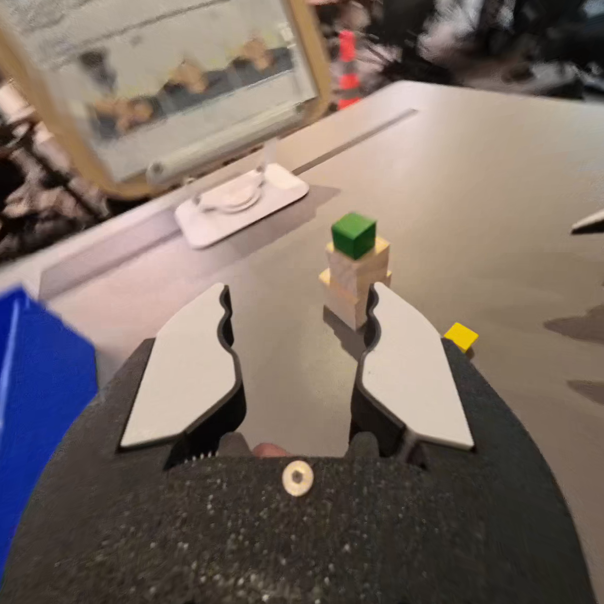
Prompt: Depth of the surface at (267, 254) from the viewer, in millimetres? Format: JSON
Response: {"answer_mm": 367}

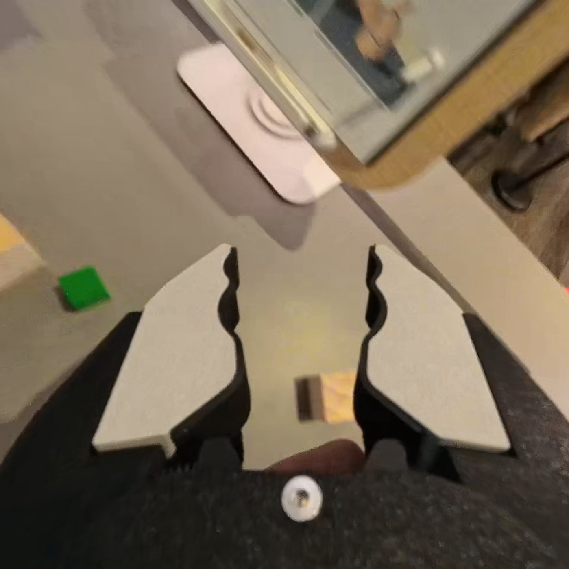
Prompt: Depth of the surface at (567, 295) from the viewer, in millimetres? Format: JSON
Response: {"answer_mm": 451}

